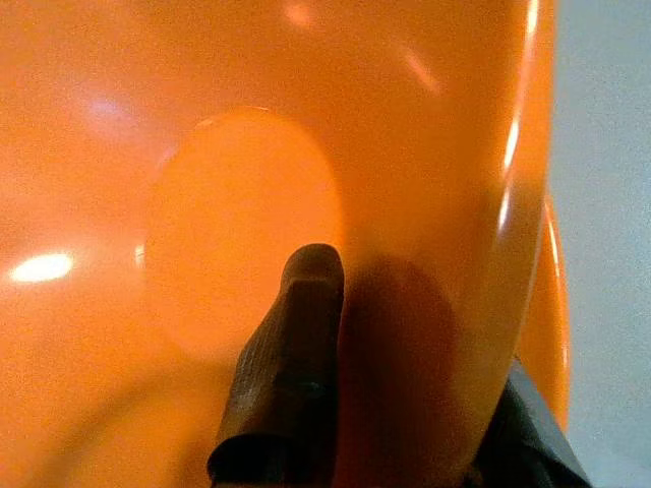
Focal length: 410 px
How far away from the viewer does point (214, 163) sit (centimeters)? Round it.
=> 14 cm
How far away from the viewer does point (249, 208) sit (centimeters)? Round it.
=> 13 cm
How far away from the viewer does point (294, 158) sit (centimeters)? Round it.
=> 13 cm
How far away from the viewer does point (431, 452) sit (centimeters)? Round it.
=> 6 cm
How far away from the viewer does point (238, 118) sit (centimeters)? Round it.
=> 14 cm
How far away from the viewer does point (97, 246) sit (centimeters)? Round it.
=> 15 cm
